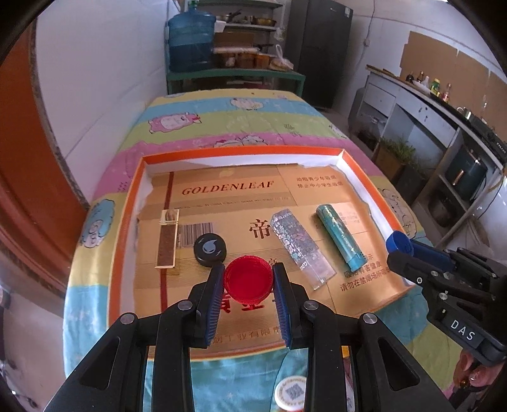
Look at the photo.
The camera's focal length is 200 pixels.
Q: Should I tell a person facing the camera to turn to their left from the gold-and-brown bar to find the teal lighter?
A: Yes
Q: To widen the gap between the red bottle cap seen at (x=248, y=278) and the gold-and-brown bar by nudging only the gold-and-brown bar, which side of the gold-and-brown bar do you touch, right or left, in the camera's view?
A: Right
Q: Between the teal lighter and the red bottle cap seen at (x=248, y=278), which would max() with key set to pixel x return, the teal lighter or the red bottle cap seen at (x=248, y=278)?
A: The teal lighter
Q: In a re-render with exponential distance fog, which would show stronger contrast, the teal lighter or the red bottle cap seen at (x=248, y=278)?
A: The red bottle cap
